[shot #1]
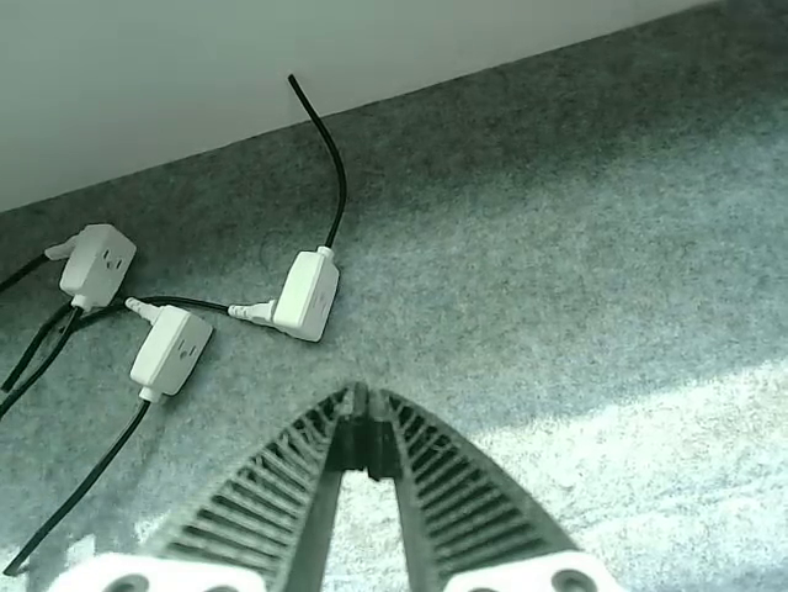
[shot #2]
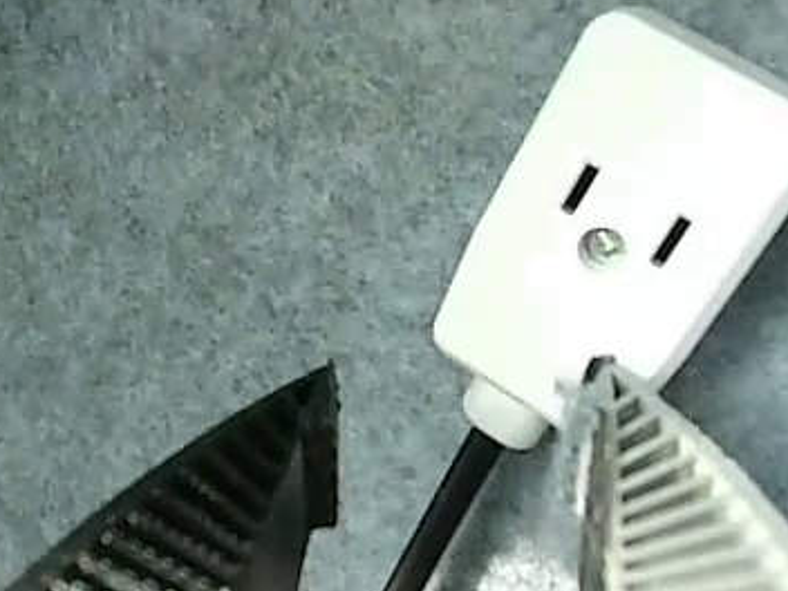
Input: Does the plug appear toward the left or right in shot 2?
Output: right
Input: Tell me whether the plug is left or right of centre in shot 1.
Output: left
